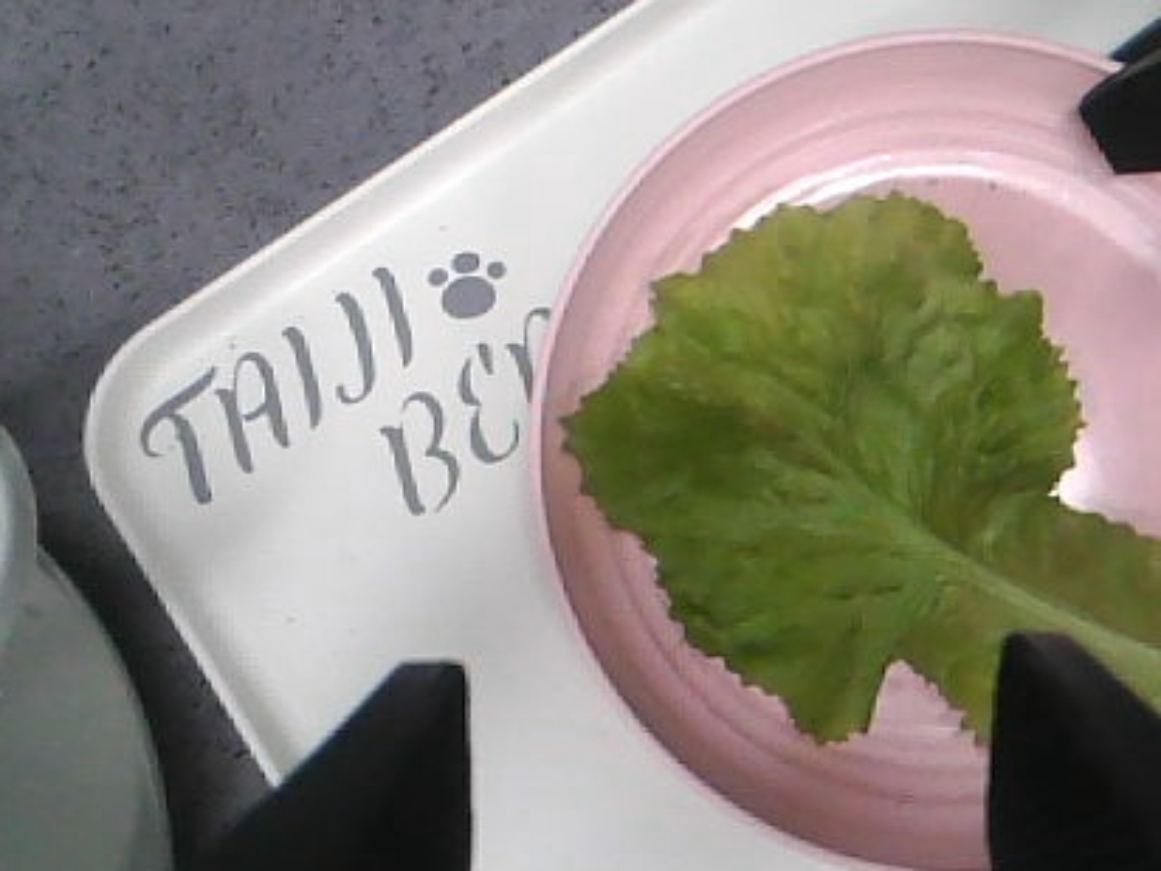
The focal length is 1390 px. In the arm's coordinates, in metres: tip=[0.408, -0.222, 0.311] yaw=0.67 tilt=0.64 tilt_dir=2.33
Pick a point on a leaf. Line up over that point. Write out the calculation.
Leaf: pixel (841, 421)
Spot straight below the gripper: (762, 756)
Error right in the picture ≈ 0.019 m
Error up in the picture ≈ 0.081 m
Picture right, in the arm's axes = (cos(yaw), sin(yaw)) = (cos(0.67), sin(0.67)) = (0.784, 0.621)
Picture up, in the arm's axes = (-sin(yaw), cos(yaw)) = (-0.621, 0.784)
Move = error right · picture right + error up · picture up = 0.019 · (0.784, 0.621) + 0.081 · (-0.621, 0.784) = (-0.035, 0.075) m
Goal = tip + move = (0.408, -0.222) + (-0.035, 0.075) = (0.373, -0.147) m
Distance to move = √((-0.035)² + 0.075²) = 0.083 m
Lined up before the move (within 0.02 m)? 0.083 ≥ 0.02, so no
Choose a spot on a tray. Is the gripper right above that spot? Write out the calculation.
Tray: pixel (308, 441)
Spot straight below the gripper: (762, 756)
Error right in the picture ≈ -0.123 m
Error up in the picture ≈ 0.082 m
Picture right, in the arm's axes = (cos(yaw), sin(yaw)) = (cos(0.67), sin(0.67)) = (0.784, 0.621)
Picture up, in the arm's axes = (-sin(yaw), cos(yaw)) = (-0.621, 0.784)
Move = error right · picture right + error up · picture up = -0.123 · (0.784, 0.621) + 0.082 · (-0.621, 0.784) = (-0.147, -0.012) m
Goal = tip + move = (0.408, -0.222) + (-0.147, -0.012) = (0.261, -0.234) m
Distance to move = √((-0.147)² + (-0.012)²) = 0.147 m
Lined up (within 0.02 m)? 0.147 ≥ 0.02, so no
